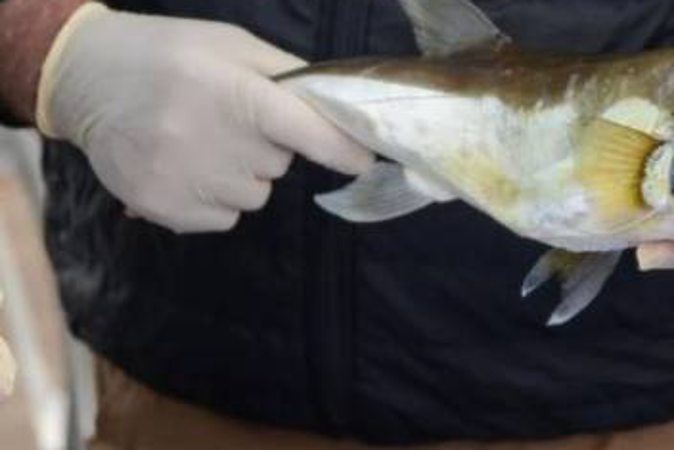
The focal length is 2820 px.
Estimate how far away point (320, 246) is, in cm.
155.3
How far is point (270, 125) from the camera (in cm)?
145.6
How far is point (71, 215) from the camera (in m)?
1.67
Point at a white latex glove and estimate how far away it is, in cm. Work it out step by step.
Position in the image: (182, 115)
Endpoints: (44, 66), (359, 173)
Span in the image = √((359 − 44)² + (173 − 66)²) = 333 px
Physical span ≈ 17.5 cm
Distance = focal length × physical span / span in the image = 2820 × 17.5 / 333 = 148.2 cm
